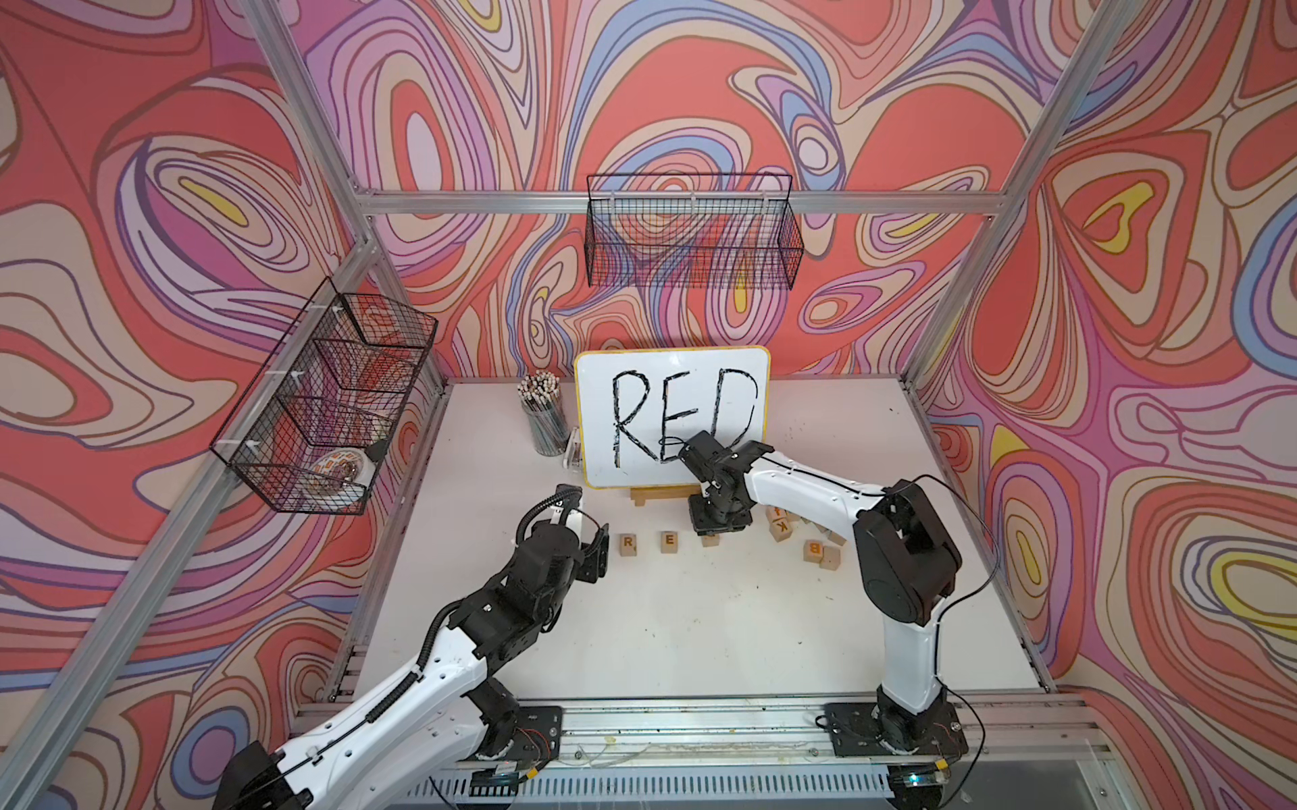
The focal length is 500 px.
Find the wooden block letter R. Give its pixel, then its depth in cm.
(628, 545), 91.8 cm
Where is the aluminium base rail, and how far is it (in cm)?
(522, 752), 72.9 cm
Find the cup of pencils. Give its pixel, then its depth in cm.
(540, 394), 94.7 cm
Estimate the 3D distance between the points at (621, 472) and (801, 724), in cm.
51.3
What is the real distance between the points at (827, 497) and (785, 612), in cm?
38.4
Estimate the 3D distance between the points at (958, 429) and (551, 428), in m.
0.880
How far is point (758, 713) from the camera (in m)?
0.775
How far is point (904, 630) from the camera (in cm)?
55.4
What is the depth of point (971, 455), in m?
1.039
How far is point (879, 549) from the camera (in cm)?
49.7
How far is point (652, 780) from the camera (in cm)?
71.4
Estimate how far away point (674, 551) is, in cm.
93.5
